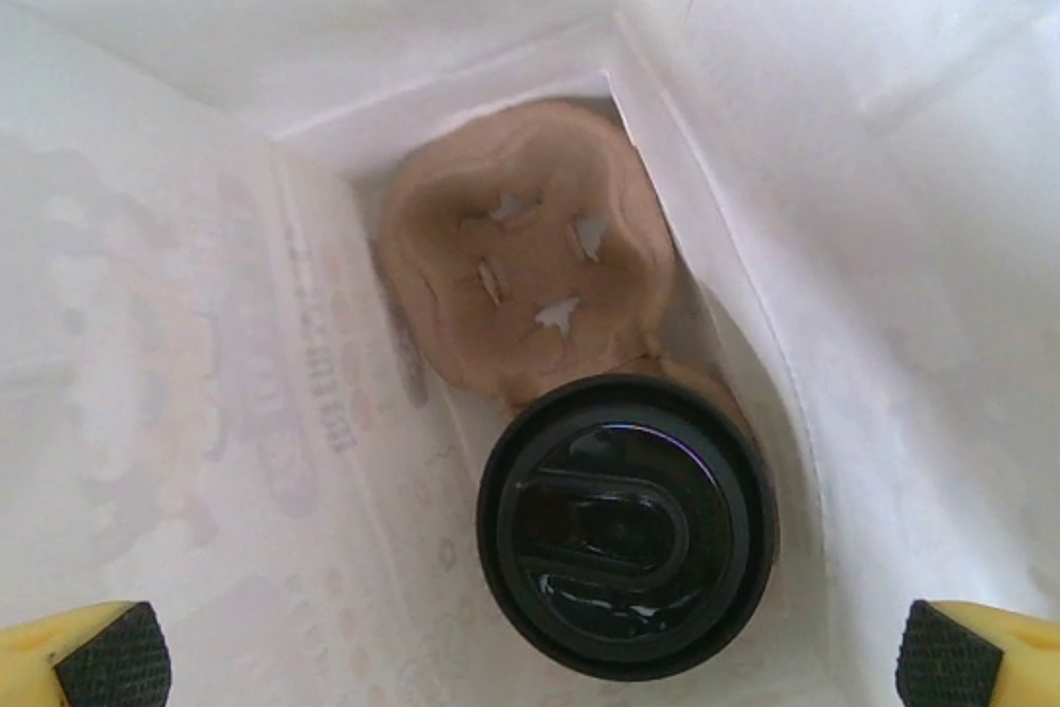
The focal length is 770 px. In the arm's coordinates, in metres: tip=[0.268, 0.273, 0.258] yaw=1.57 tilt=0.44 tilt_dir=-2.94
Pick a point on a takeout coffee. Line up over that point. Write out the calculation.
Takeout coffee: at (624, 525)
Where the gripper would land: (573, 468)
Gap right in the image ≈ 0.014 m
Gap up in the image ≈ -0.016 m
Image right, in the arm's axes = (cos(yaw), sin(yaw)) = (cos(1.57), sin(1.57)) = (0.001, 1.000)
Image up, in the arm's axes = (-sin(yaw), cos(yaw)) = (-1.000, 0.001)
Move = gap right × image right + gap up × image up = 0.014 × (0.001, 1.000) + (-0.016) × (-1.000, 0.001) = (0.016, 0.014) m
Target = tip + move = (0.268, 0.273) + (0.016, 0.014) = (0.284, 0.287) m
Distance to move = √(0.016² + 0.014²) = 0.021 m
Lined up before moving (within 0.02 m)? 0.021 ≥ 0.02, so no
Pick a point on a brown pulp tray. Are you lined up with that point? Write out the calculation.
Brown pulp tray: at (511, 257)
Where the gripper would land: (573, 468)
Gap right in the image ≈ -0.028 m
Gap up in the image ≈ 0.070 m
Image right, in the arm's axes = (cos(yaw), sin(yaw)) = (cos(1.57), sin(1.57)) = (0.001, 1.000)
Image up, in the arm's axes = (-sin(yaw), cos(yaw)) = (-1.000, 0.001)
Move = gap right × image right + gap up × image up = -0.028 × (0.001, 1.000) + 0.070 × (-1.000, 0.001) = (-0.070, -0.028) m
Target = tip + move = (0.268, 0.273) + (-0.070, -0.028) = (0.198, 0.245) m
Distance to move = √((-0.070)² + (-0.028)²) = 0.075 m
Lined up (within 0.02 m)? 0.075 ≥ 0.02, so no
